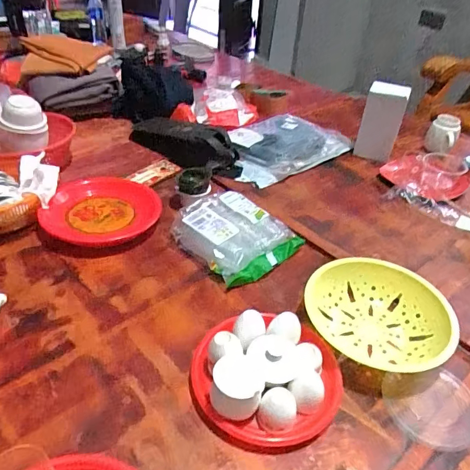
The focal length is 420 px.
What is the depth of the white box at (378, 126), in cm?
121.3
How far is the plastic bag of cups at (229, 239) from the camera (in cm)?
90.7
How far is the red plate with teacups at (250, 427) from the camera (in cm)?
64.9
